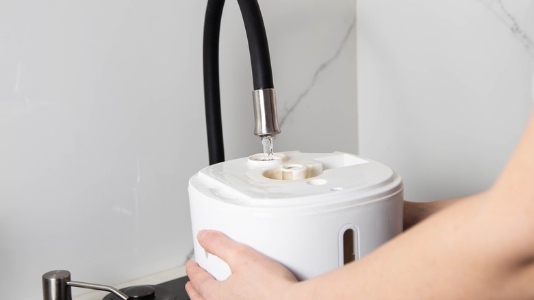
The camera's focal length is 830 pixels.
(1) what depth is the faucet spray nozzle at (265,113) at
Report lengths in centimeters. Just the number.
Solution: 91.5
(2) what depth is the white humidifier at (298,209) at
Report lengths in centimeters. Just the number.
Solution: 76.3
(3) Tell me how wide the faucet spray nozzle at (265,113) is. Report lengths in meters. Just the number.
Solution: 0.024
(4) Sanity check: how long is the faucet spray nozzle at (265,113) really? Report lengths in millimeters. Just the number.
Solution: 52
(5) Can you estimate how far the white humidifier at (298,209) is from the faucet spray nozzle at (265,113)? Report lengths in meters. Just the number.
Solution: 0.182
